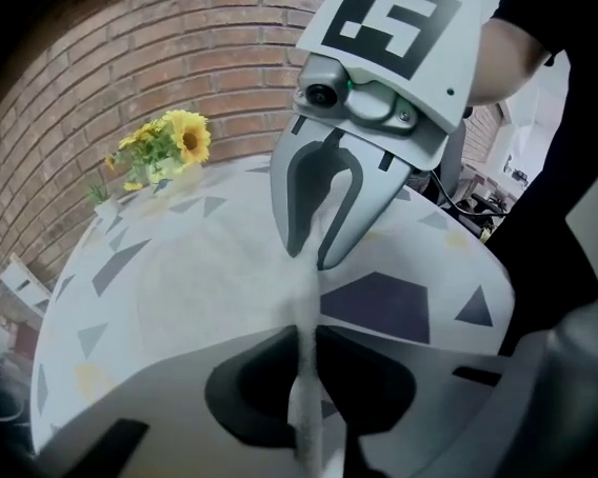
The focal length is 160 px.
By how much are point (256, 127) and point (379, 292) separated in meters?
0.48

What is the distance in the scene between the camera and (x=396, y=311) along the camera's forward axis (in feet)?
0.39

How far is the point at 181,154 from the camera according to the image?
23.0 centimetres

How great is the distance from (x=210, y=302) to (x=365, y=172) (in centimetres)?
16.5

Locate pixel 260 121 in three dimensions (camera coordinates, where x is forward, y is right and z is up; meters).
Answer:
(0.382, -0.108, 0.325)

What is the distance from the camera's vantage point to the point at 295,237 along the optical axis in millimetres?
132

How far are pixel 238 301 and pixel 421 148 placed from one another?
17.5 centimetres

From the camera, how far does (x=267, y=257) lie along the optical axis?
6.61 inches

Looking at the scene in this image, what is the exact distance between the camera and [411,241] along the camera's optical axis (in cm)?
18.0

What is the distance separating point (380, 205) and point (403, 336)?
108 millimetres

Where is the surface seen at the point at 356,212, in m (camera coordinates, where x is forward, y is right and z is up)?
(0.099, 0.037, 0.018)

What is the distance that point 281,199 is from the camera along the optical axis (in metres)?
0.12

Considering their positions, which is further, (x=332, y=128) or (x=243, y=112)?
(x=243, y=112)

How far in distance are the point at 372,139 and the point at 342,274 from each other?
11.7cm

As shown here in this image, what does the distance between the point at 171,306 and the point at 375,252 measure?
0.23 m

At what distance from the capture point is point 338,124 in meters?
0.09

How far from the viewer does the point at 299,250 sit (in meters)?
0.14

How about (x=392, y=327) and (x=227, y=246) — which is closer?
(x=392, y=327)

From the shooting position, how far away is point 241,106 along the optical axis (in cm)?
33.9

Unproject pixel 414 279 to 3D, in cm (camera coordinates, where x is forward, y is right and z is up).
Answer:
(14.1, 12.2, -4.2)

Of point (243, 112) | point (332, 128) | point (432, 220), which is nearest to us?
point (332, 128)

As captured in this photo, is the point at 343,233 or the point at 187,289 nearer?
the point at 343,233

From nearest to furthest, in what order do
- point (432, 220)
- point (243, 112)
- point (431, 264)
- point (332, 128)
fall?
point (332, 128) < point (431, 264) < point (432, 220) < point (243, 112)
